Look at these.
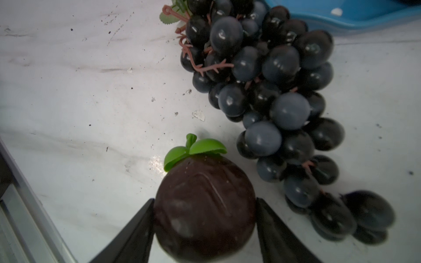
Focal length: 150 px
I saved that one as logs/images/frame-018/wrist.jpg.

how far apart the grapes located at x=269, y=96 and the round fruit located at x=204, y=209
0.065m.
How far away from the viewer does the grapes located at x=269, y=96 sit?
0.083m.
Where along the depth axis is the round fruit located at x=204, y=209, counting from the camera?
0.067m.
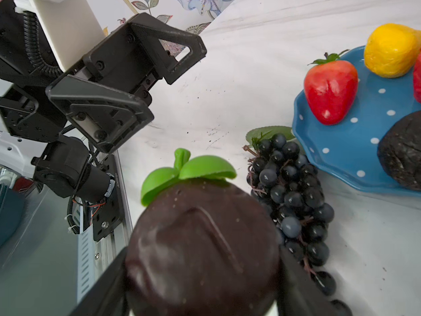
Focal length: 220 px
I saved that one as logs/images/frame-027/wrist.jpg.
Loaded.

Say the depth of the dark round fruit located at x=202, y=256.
0.073m.
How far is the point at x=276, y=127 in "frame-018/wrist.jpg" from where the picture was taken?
0.076m.
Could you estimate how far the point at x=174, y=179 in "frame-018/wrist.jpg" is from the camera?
0.078m.
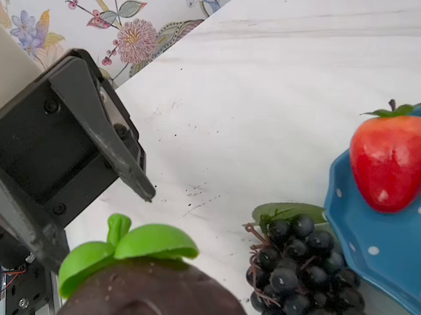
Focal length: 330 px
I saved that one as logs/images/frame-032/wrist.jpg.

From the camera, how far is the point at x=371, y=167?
0.290m.
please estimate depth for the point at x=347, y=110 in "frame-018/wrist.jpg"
0.108m.
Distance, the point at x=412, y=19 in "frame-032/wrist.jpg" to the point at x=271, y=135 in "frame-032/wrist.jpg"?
0.208m.
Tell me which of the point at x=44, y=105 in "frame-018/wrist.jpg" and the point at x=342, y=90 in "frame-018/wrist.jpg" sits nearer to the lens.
The point at x=342, y=90 in "frame-018/wrist.jpg".
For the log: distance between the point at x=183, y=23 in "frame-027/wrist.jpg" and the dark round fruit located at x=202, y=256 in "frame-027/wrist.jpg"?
0.719m.
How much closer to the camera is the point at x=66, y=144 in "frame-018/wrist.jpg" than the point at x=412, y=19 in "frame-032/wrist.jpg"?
0.288m.
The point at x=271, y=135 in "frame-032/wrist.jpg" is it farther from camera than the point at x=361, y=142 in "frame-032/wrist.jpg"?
Yep.
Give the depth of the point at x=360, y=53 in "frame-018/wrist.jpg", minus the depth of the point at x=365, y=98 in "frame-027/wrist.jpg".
-0.167m.
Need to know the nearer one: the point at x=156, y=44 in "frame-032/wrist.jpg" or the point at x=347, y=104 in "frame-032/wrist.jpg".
The point at x=347, y=104 in "frame-032/wrist.jpg".
